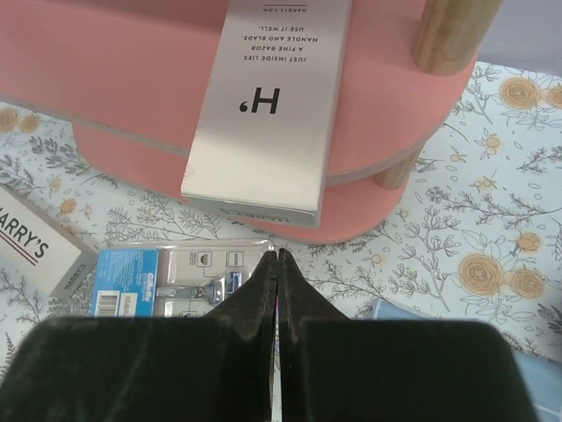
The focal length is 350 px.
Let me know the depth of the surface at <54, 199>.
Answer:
419 mm.
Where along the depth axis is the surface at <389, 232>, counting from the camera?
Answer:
348 mm.
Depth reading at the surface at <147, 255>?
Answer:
356 mm.
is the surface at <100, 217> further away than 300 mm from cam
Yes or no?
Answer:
Yes.
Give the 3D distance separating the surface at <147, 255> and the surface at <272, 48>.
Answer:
271 mm.
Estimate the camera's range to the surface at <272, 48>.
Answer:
151 mm.
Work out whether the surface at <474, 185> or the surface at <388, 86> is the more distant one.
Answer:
The surface at <474, 185>.
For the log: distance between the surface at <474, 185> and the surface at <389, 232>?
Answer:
100 mm.
